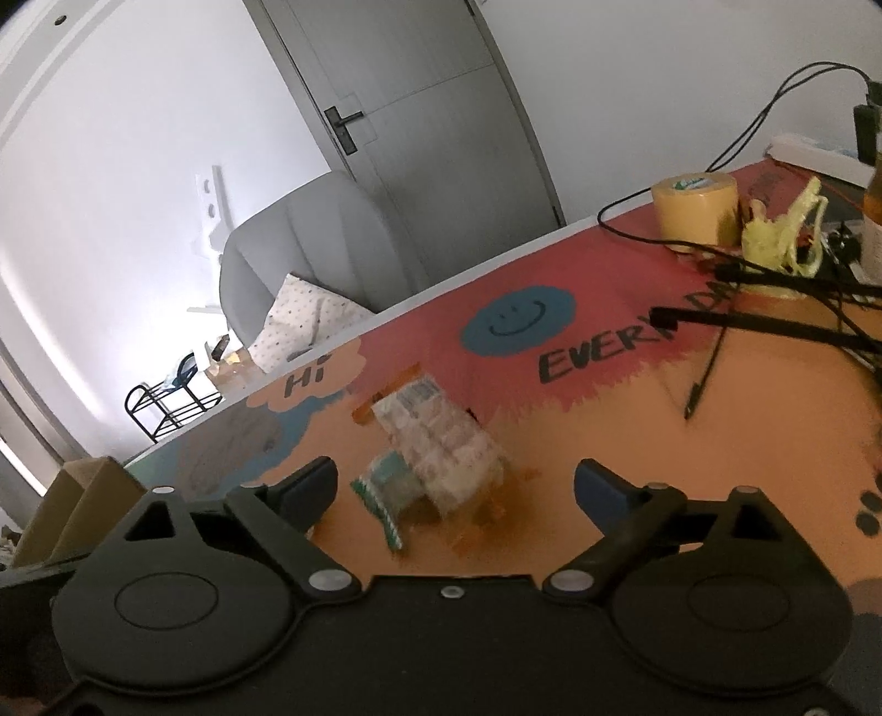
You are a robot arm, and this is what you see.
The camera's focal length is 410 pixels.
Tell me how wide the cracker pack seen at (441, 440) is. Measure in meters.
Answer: 0.037
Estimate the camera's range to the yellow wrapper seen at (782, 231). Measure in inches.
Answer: 7.9
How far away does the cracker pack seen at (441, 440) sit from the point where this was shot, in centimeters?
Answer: 18.9
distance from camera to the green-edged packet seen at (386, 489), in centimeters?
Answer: 21.6
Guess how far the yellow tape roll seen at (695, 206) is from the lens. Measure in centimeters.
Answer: 26.6
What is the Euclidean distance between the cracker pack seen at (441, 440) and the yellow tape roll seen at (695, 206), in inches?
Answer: 10.4
